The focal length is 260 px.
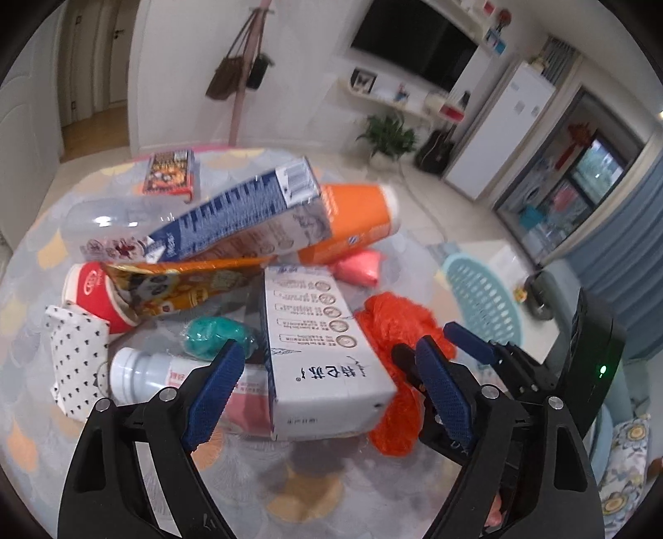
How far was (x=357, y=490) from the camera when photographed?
5.50 inches

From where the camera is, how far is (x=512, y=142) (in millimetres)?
1812

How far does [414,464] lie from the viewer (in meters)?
0.162

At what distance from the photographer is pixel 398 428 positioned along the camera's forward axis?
0.132 meters

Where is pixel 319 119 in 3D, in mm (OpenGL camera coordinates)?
(-89, 1145, -1634)

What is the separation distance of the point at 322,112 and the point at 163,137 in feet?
3.738

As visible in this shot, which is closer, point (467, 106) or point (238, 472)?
point (238, 472)

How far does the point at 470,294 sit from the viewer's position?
1.874 ft

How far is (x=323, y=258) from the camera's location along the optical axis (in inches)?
8.19

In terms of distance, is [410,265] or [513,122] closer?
[410,265]

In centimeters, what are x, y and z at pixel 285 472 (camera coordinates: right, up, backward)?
(-3.2, -13.6, -13.5)

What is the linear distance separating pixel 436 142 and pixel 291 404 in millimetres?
2713

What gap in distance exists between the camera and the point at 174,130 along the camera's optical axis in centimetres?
123.0

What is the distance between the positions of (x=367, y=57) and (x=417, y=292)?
1847 mm

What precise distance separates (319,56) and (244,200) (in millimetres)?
1723

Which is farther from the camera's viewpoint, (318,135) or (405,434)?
(318,135)

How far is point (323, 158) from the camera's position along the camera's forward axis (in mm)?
1831
